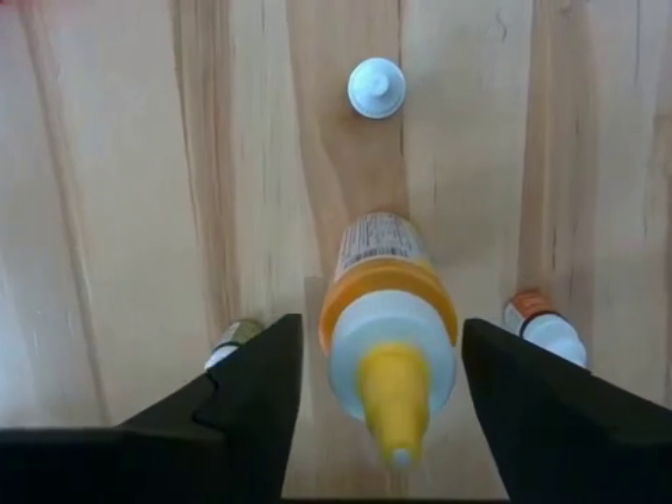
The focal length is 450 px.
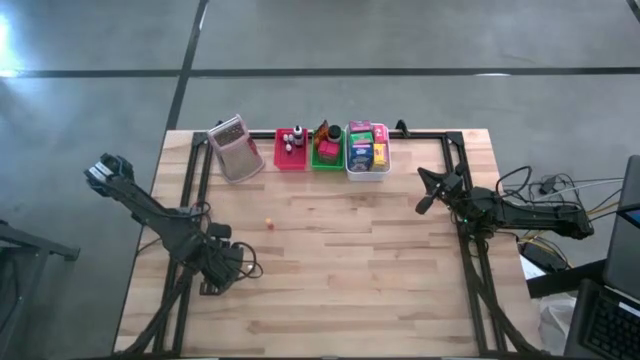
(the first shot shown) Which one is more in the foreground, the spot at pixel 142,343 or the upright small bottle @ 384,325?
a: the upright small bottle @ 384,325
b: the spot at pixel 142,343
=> a
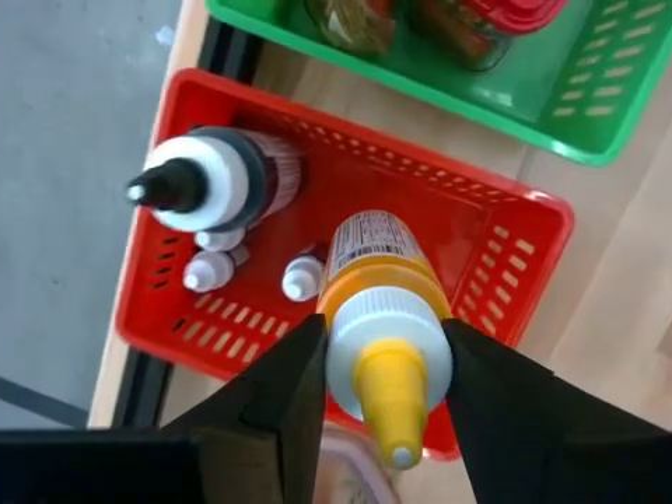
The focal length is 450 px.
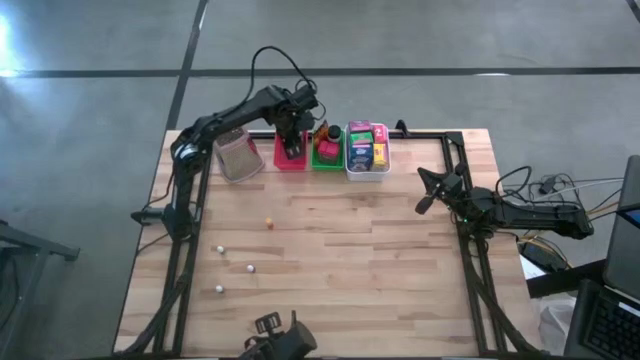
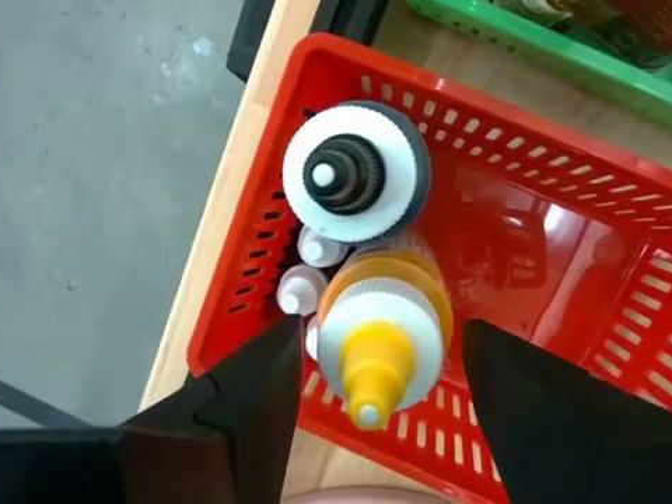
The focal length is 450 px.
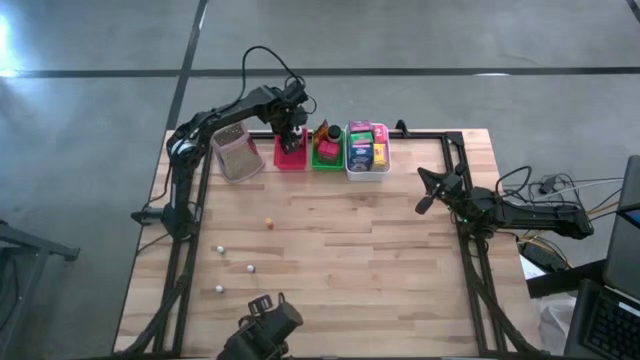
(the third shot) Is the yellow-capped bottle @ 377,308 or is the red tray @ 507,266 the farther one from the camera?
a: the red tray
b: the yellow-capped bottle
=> a
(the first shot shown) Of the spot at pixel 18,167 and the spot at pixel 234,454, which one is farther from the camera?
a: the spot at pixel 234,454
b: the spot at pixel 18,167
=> b
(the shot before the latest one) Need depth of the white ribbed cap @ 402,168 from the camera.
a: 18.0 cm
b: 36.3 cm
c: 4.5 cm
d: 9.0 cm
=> d
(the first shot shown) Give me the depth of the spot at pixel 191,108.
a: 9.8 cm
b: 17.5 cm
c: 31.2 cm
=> b
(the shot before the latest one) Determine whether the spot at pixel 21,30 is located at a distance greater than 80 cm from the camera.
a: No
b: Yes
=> b
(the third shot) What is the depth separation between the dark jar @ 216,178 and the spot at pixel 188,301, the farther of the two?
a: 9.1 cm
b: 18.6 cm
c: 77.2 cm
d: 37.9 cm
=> a
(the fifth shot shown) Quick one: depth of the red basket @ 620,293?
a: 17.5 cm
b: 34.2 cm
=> a
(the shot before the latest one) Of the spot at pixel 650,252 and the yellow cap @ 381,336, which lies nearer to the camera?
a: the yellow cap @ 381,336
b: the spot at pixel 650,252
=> a
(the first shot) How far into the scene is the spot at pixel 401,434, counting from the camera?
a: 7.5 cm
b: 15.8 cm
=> a
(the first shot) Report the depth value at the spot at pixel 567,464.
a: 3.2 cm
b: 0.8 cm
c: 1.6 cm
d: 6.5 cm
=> d
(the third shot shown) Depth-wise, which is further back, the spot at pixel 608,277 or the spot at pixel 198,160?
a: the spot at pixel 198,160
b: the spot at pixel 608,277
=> b
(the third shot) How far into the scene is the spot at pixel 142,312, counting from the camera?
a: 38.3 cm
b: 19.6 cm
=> b
